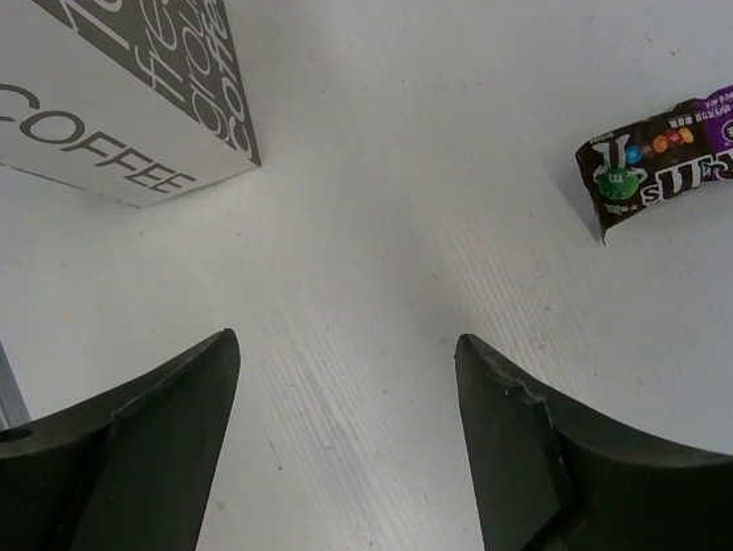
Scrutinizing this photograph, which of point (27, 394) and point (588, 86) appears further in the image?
point (27, 394)

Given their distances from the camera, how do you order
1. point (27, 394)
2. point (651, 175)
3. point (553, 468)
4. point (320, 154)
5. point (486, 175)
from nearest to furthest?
1. point (553, 468)
2. point (651, 175)
3. point (486, 175)
4. point (320, 154)
5. point (27, 394)

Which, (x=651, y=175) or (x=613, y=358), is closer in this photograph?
(x=651, y=175)

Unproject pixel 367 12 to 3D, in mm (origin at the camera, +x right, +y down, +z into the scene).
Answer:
(0, -174, 345)

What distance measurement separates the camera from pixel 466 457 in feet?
1.014

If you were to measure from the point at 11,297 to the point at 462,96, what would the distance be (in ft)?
1.144

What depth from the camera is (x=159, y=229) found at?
1.178ft

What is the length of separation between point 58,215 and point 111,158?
5.55 inches

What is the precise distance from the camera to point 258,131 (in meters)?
0.352

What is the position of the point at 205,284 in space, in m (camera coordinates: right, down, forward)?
(-0.108, 0.006, 0.349)

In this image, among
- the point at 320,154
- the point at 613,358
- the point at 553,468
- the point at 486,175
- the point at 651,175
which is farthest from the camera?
the point at 320,154

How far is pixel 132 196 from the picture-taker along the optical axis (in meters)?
0.329

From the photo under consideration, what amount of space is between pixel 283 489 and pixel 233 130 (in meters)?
0.226

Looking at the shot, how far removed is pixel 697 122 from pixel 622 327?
0.117 m

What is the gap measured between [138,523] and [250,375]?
256mm

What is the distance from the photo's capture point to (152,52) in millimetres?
236

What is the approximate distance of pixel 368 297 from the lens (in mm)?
328

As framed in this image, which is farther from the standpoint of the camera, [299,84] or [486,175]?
[299,84]

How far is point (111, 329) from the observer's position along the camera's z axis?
0.359m

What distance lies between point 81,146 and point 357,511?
0.841 feet

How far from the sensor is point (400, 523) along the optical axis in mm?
312

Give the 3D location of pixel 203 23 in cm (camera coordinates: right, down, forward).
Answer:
(-9.7, -15.0, 31.0)

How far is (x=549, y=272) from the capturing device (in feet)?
1.016
